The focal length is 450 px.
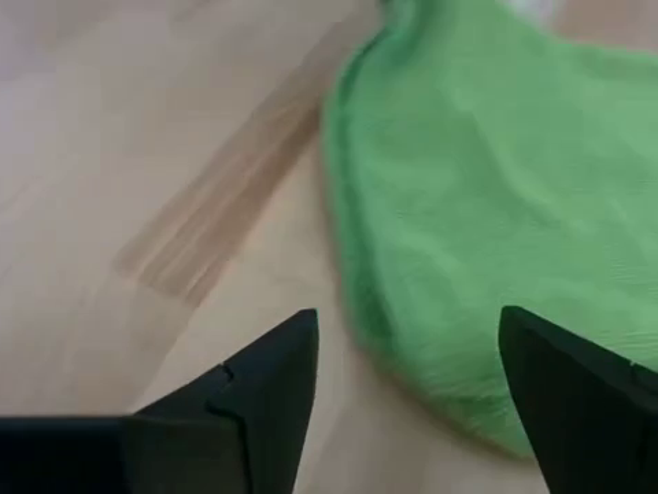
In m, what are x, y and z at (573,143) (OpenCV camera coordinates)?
(0.110, -0.047, 0.190)

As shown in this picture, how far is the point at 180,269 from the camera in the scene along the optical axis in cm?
13.1

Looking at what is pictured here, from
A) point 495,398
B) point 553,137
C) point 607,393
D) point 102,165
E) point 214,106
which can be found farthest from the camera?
point 553,137

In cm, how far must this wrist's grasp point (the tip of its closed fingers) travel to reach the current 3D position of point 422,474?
4.1

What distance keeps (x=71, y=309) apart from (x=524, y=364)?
0.111 meters

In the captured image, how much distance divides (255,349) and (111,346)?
5.5 cm

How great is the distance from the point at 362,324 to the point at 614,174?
13.8 centimetres

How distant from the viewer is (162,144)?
0.502ft

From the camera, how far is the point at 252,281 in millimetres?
134

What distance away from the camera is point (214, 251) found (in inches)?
5.37

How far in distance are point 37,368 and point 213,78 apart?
115 mm

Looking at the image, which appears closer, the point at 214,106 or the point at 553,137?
the point at 214,106

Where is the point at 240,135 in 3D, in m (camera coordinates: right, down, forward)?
(-0.031, -0.040, 0.162)

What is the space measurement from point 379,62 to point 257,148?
0.234 ft

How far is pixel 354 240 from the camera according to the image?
0.147 m

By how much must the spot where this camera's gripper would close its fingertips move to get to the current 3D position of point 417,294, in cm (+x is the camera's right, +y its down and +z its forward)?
(0.8, -0.4, 3.1)

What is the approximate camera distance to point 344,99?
0.179 metres

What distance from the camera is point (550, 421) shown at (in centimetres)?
7.9

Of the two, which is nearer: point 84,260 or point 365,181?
point 84,260

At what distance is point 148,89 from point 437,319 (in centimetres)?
12.9

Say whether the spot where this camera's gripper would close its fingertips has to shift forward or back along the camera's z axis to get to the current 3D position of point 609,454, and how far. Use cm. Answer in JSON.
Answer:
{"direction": "back", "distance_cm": 4.5}

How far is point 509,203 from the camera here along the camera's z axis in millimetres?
165

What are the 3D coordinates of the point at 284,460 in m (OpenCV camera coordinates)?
(-0.008, 0.038, 0.079)

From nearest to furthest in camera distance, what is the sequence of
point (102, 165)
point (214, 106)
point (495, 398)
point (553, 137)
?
point (495, 398), point (102, 165), point (214, 106), point (553, 137)

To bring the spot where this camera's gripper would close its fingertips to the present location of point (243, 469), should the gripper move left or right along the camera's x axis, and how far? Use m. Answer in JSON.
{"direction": "left", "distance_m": 0.031}

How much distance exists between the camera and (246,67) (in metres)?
0.181

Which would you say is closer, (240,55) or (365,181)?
(365,181)
